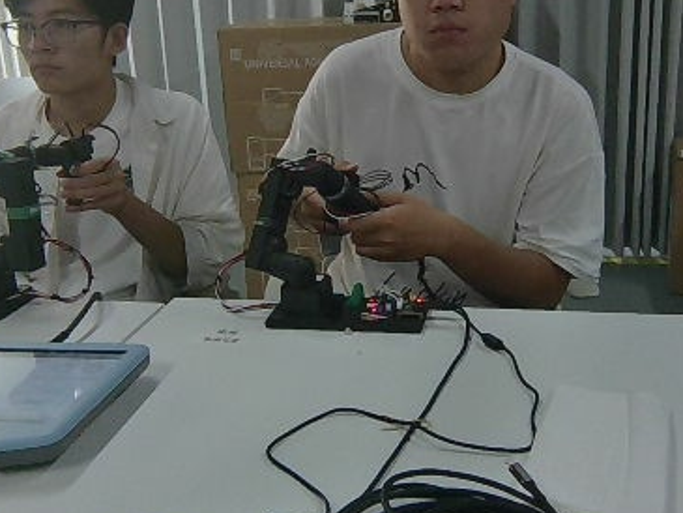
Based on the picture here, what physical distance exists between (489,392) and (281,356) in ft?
0.828

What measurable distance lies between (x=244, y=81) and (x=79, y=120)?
1463 millimetres

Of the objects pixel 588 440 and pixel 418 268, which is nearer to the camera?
pixel 588 440

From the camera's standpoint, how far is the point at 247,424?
87.7 cm

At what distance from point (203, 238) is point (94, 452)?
0.703 m

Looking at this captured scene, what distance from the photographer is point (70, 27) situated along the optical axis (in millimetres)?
1402

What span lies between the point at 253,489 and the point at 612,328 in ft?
1.623

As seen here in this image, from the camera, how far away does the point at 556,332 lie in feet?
3.387

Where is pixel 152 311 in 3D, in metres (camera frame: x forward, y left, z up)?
(1.172, 0.249, -0.073)

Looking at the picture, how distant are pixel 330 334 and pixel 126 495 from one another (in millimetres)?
359

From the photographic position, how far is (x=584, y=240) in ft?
4.505

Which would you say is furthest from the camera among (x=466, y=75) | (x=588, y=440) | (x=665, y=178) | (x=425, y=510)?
(x=665, y=178)

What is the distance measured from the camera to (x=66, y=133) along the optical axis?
4.903 feet

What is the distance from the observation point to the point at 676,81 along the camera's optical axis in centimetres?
307.5

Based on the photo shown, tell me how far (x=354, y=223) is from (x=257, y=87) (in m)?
1.794

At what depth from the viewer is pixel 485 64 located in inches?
50.43

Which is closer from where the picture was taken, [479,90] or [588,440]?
[588,440]

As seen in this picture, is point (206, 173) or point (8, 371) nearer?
point (8, 371)

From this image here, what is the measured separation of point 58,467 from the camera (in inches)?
32.39

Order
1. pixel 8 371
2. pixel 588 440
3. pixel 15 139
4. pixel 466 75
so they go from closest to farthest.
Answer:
pixel 588 440, pixel 8 371, pixel 466 75, pixel 15 139

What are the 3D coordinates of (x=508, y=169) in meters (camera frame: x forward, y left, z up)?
(1.345, -0.260, 0.136)

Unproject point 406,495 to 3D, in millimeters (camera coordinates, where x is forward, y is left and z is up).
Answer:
(728, -55, -199)

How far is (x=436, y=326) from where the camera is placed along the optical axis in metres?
1.064
